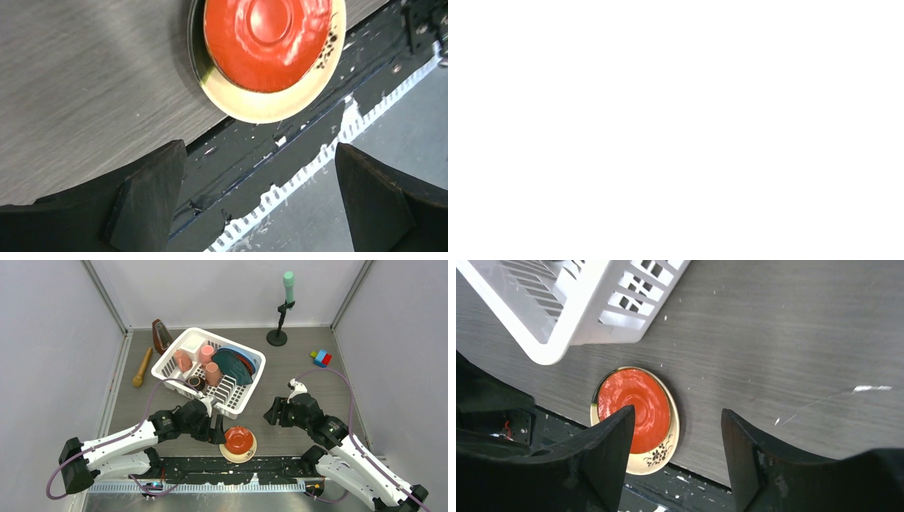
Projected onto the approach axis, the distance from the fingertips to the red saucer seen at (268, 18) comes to 12.4 cm.
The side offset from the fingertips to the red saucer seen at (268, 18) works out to 0.7 cm right.
